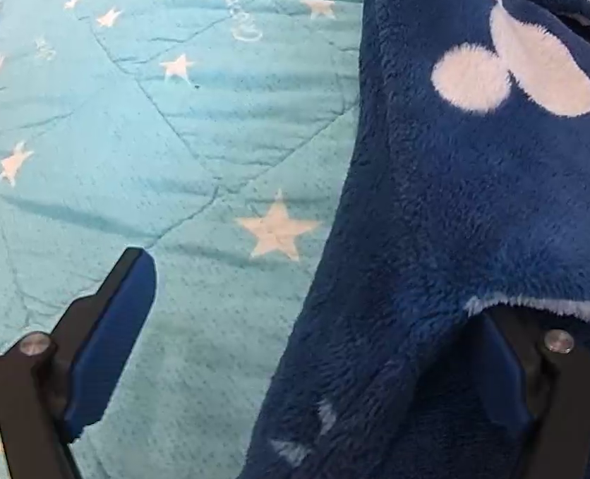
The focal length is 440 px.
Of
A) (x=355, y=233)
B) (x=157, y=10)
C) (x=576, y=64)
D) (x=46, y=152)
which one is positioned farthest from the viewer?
(x=157, y=10)

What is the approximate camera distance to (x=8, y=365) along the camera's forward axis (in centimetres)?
6.9

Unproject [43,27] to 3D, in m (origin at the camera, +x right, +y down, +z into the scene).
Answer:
(-0.196, -0.152, 0.264)

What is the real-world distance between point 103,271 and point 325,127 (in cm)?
10.5

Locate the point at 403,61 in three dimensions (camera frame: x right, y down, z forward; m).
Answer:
(0.036, -0.057, 0.129)

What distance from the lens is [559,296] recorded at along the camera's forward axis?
0.278 ft

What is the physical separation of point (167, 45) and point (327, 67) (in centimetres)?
9.0

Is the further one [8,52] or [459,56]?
[8,52]

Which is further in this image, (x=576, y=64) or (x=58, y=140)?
(x=58, y=140)

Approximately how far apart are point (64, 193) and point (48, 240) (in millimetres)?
24

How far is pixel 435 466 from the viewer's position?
0.304ft

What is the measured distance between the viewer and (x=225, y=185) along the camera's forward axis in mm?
164

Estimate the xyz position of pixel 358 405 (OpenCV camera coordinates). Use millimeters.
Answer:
(13, 36, 89)

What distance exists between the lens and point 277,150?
0.171 meters

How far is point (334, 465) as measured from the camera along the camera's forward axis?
86mm

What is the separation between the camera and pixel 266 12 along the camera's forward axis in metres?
0.219

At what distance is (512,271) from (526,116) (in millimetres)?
63

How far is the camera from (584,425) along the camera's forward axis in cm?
5.6

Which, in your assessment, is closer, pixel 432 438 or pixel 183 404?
pixel 432 438

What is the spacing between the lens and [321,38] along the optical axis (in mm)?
205

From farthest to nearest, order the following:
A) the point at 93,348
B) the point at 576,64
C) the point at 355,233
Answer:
the point at 576,64
the point at 355,233
the point at 93,348

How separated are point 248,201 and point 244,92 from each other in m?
0.059

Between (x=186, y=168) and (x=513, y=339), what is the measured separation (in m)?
0.135
